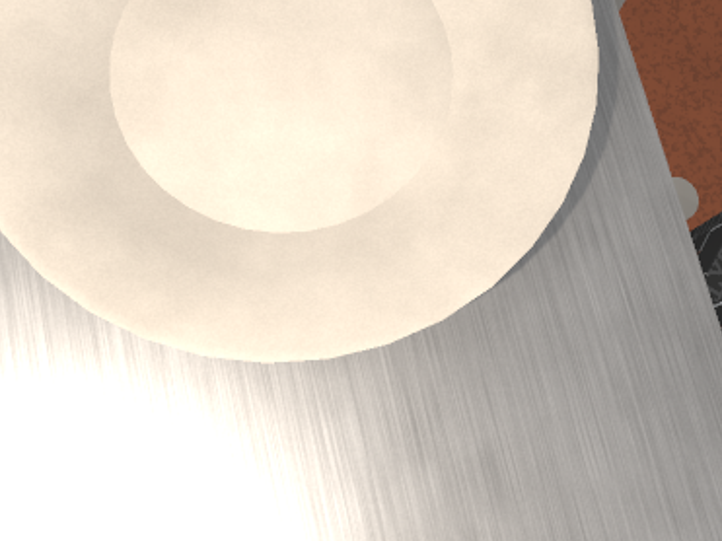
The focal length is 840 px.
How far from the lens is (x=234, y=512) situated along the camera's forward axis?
21.9cm

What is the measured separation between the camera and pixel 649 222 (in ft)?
0.79

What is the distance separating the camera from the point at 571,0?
0.767 feet

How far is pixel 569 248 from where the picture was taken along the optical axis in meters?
0.24

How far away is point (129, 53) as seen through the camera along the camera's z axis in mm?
242

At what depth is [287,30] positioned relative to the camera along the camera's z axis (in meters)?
0.25

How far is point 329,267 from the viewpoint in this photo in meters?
0.22

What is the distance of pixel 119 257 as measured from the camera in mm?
218

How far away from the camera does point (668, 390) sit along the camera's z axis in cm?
23.1
